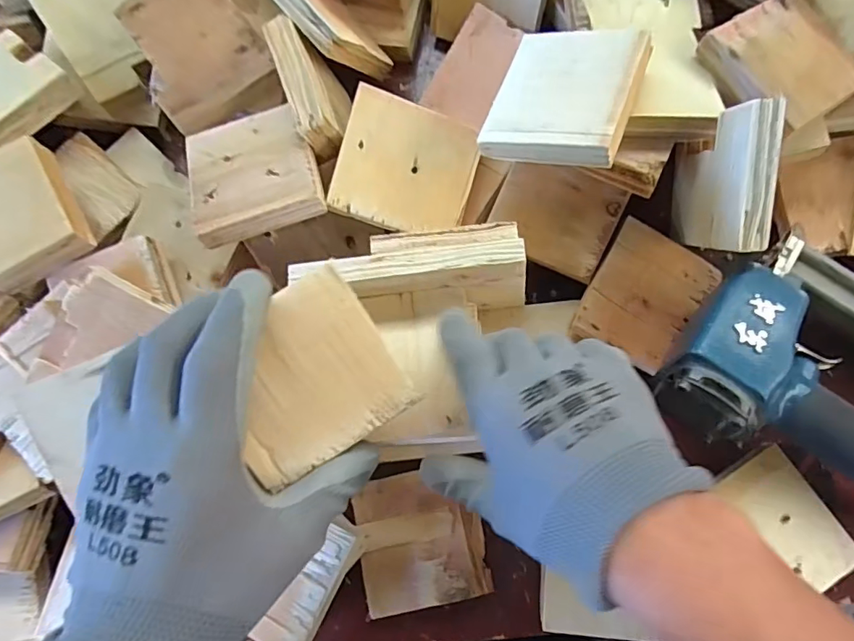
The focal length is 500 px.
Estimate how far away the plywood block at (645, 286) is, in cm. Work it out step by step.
Edge pixels: (695, 253), (633, 364)
True size ≈ 9.0 cm
Size in pixels = √((695 - 633)² + (364 - 253)²) = 127 px
Depth = focal length × true size / size in pixels = 500 × 9.0 / 127 = 35.4 cm
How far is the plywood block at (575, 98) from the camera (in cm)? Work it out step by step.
Edge pixels: (480, 152), (649, 37)
True size ≈ 12.7 cm
Size in pixels = √((649 - 480)² + (152 - 37)²) = 204 px
Depth = focal length × true size / size in pixels = 500 × 12.7 / 204 = 31.1 cm
